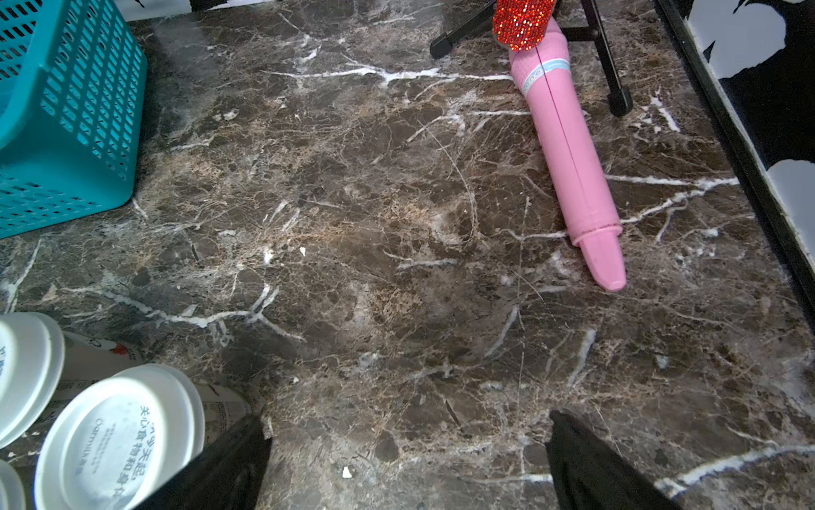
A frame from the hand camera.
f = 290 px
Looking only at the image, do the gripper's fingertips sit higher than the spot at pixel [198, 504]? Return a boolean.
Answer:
True.
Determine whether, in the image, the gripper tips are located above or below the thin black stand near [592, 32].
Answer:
The gripper tips appear below the thin black stand near [592, 32] in the image.
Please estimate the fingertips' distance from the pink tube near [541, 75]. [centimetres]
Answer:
Distance is 26.6 centimetres.
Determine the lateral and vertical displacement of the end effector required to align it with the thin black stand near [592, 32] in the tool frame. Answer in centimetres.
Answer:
The gripper should go 15.7 centimetres to the right and 14.1 centimetres up.
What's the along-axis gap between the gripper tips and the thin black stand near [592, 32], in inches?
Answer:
Around 9.2 inches forward.
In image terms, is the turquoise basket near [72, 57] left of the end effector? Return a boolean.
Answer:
true
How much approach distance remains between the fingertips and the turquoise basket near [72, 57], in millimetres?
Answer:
Roughly 210 millimetres ahead of the tips.
